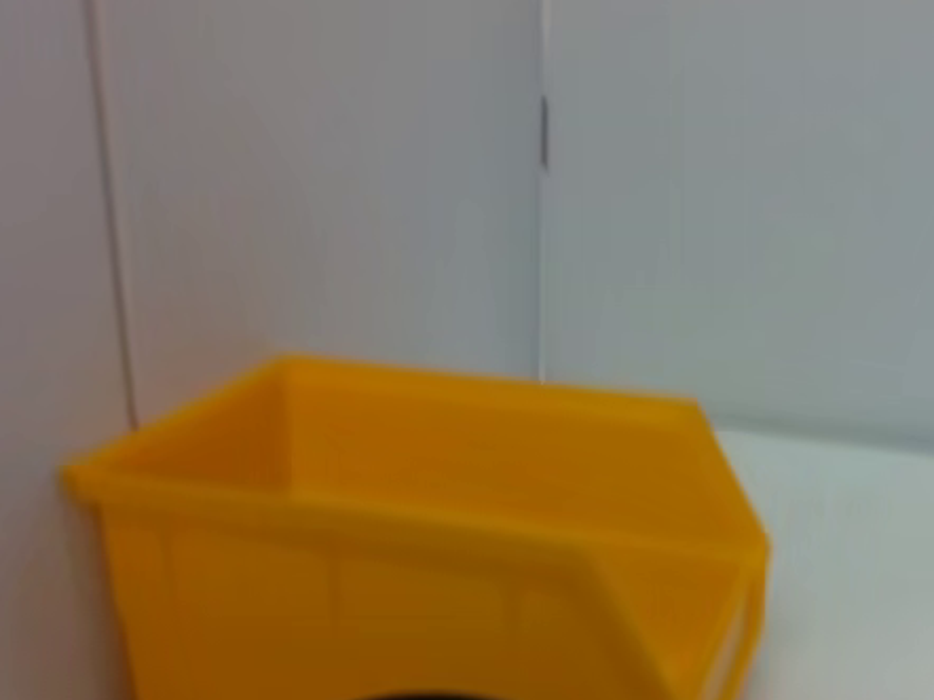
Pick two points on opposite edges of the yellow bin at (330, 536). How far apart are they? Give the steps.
True size ~ 23.8 cm
Opposite edges: (108, 557), (756, 638)
Size in pixels = sqrt((756 - 108)**2 + (638 - 557)**2) = 653 px
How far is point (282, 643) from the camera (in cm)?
43.3
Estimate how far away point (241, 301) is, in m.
0.520
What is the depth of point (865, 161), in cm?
75.5
